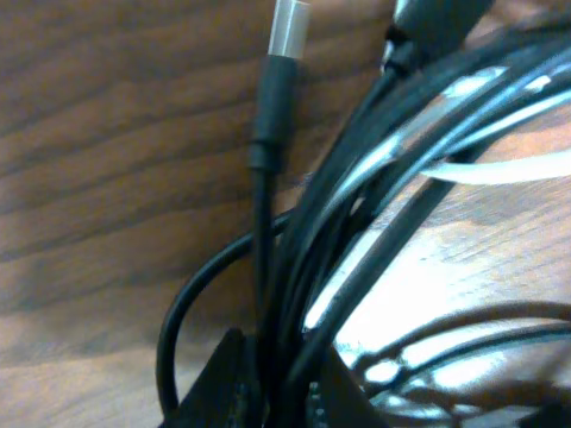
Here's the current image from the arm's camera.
In this picture, how far from the camera is the point at <175, 139>? Measure in centimeters. A rough figure will do. 9 cm
If I'm looking through this camera, how far away is the point at <118, 178>? Measure in centimeters. A rough figure will do. 9 cm
Based on this photo, what's the distance between the point at <175, 139> and the point at <225, 30>? Measure in centimeters. A rough figure will do. 3 cm
Tell me the distance from the camera to the point at <225, 30>. Measure in centimeters. A rough figure will do. 9 cm
In this photo, does the point at <548, 265> lie less than 7 cm from the point the shot was taken from? Yes or no? No
